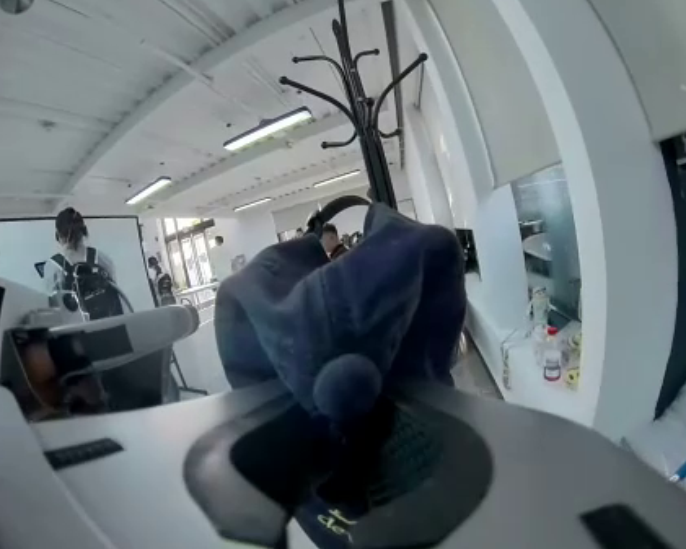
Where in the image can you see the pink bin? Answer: Not found
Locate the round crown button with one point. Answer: 346,385
